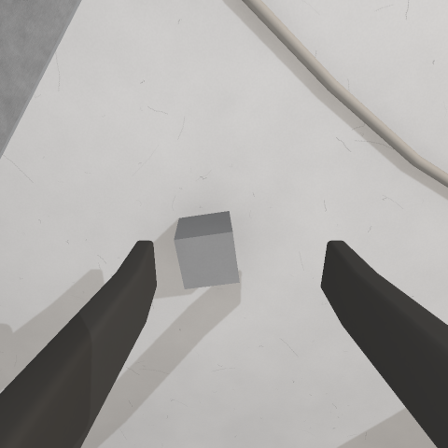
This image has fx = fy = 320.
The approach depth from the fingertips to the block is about 12 mm.
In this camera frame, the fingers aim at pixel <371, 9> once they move up.
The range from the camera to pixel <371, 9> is 122 mm.
